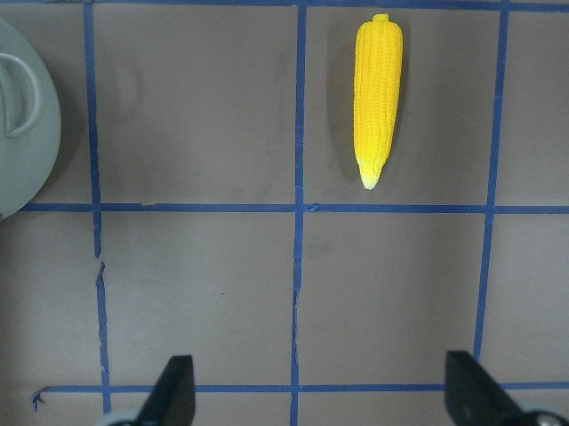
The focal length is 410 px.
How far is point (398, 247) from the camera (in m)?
0.520
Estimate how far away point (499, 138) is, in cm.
50.2
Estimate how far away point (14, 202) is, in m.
0.442
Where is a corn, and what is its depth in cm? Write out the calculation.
Pixel: (380, 37)
Opposite edges: (354, 100), (396, 103)
Span in pixels = √((396 − 354)² + (103 − 100)²) = 42 px
Physical span ≈ 4.6 cm
Depth = focal length × physical span / span in pixels = 410 × 4.6 / 42 = 44.9 cm
